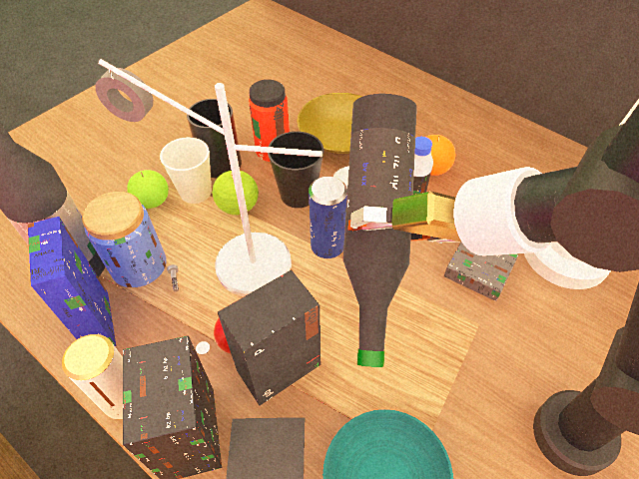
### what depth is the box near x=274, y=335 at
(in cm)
Roughly 54.8 cm from the viewpoint.

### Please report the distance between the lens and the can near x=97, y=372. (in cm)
55.3 cm or so.

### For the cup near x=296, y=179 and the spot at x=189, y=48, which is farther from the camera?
the spot at x=189, y=48

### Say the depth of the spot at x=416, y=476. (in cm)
Roughly 60.1 cm from the viewpoint.

